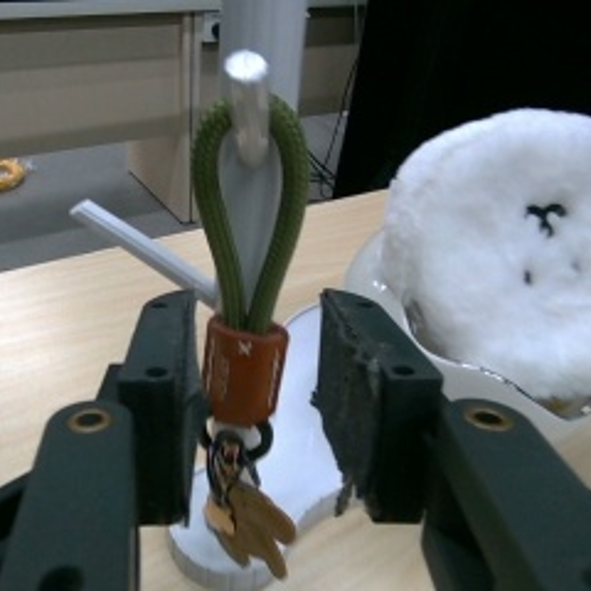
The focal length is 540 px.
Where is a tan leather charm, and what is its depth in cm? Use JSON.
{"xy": [245, 363], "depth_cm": 15.9}
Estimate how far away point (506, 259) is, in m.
0.232
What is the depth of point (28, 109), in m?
1.463
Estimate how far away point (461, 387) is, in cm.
21.9
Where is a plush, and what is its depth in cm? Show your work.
Location: (540, 252)
Edges: (539, 109), (539, 397)
Apparent span = 397 - 109 = 288 px
Physical span ≈ 12.6 cm
Distance = focal length · physical span / apparent span = 540 · 12.6 / 288 = 23.6 cm
